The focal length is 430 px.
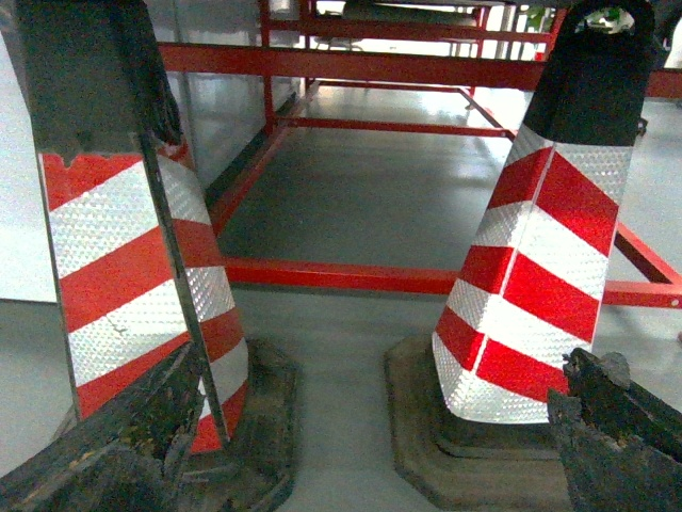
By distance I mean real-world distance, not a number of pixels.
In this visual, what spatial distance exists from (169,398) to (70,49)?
1.360ft

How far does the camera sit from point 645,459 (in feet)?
0.237

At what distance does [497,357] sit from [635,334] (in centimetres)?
60.5

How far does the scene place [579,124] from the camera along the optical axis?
18.29 inches

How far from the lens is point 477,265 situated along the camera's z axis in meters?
0.625

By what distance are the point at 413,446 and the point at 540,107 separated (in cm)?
51.8

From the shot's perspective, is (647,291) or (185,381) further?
(647,291)

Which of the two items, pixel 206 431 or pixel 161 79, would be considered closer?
pixel 161 79

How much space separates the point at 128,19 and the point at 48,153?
0.475 ft

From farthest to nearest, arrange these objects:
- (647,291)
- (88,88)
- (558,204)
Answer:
(647,291), (558,204), (88,88)

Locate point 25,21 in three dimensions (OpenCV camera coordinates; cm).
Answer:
(-27.2, -20.5, 36.0)

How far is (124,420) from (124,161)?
40.2cm

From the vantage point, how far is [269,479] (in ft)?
1.954

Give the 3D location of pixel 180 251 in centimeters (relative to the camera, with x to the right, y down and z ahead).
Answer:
(-17.9, -1.6, 45.3)

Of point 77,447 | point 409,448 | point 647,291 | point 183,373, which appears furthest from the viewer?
point 647,291

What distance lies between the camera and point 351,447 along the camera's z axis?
703 millimetres

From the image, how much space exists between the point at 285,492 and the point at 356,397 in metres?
0.223

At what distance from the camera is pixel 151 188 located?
1.374 feet

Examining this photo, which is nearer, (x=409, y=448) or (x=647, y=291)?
(x=409, y=448)

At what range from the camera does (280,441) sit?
0.646 m

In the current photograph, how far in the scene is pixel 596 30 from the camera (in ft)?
1.481

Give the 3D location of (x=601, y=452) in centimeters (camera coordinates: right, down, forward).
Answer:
(4.8, 3.5, 8.2)

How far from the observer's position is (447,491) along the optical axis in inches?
24.43
